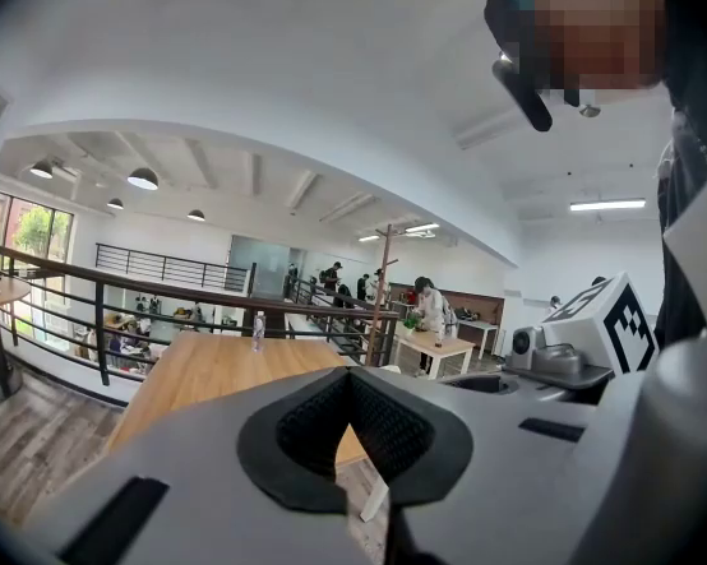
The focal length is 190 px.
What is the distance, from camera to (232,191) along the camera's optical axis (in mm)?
4616

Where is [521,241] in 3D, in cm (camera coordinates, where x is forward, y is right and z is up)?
(309.5, 332.6, 77.3)

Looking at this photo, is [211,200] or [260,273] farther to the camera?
[260,273]

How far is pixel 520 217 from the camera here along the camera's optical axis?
9.885ft

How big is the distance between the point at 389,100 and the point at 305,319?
3.764 metres

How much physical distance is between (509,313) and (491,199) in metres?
2.253

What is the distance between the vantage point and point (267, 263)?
596.4cm

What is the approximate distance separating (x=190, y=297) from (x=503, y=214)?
401.2cm

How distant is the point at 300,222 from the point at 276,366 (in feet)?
18.294

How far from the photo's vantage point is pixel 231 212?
4.713 meters

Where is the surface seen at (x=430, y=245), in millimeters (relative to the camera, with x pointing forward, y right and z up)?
(4930, 2073, 982)

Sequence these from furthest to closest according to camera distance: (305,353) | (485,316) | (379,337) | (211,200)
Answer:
(211,200)
(485,316)
(379,337)
(305,353)

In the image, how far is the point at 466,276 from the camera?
13.364ft

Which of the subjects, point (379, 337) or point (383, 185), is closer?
point (383, 185)

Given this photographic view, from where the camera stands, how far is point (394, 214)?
479.1 cm

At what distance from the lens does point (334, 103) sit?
1.198 m

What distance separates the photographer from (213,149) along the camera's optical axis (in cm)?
278.5

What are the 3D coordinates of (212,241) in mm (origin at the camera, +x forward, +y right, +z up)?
(4758, -4072, 1153)

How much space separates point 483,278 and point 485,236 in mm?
1856

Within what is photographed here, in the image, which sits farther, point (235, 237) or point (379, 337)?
point (235, 237)

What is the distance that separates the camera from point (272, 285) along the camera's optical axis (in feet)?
20.099

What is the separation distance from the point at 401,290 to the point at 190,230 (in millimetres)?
6359

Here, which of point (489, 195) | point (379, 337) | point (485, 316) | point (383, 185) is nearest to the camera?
point (383, 185)
